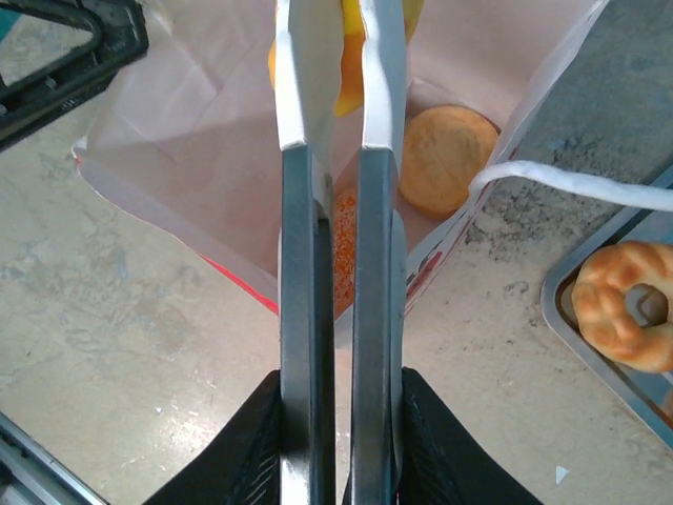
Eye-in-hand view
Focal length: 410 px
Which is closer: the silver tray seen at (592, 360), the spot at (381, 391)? the spot at (381, 391)
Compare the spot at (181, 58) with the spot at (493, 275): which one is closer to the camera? the spot at (181, 58)
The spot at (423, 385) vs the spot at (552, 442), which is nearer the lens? the spot at (423, 385)
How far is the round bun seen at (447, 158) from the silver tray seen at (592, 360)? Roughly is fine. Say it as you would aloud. two hundred six millimetres
